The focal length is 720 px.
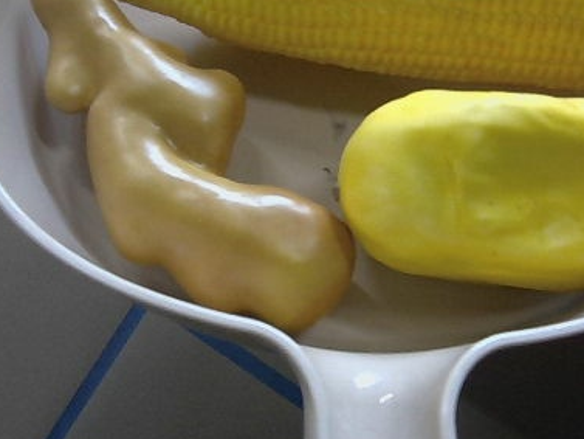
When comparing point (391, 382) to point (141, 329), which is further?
point (141, 329)

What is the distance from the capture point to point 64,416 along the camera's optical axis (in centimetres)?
45.0

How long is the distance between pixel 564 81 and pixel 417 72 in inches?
1.72

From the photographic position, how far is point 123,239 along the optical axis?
192 millimetres

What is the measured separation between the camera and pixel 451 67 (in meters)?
0.214

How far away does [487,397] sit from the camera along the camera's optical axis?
38.5 centimetres

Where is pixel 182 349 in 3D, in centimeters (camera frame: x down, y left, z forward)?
(7.8, 6.6, 43.8)

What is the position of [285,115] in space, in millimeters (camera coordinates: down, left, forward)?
(-34, 2, 233)

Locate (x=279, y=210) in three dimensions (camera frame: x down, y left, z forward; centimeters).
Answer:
(-0.2, 0.3, 18.5)

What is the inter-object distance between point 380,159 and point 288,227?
2.9cm

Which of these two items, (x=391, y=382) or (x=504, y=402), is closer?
(x=391, y=382)

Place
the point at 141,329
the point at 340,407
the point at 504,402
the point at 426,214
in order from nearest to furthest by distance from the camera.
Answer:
1. the point at 340,407
2. the point at 426,214
3. the point at 504,402
4. the point at 141,329

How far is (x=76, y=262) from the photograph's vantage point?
0.549ft

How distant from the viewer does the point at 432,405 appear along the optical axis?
0.138 m

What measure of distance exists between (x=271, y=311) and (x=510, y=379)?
24.4 cm

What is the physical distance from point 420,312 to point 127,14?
130mm

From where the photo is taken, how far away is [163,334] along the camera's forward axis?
1.452 feet

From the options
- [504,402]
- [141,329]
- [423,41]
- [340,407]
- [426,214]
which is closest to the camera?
[340,407]

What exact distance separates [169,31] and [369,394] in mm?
143

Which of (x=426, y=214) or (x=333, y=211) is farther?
(x=333, y=211)

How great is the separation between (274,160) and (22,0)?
91 millimetres

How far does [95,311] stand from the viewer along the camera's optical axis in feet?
1.503

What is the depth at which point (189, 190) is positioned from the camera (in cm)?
18.9
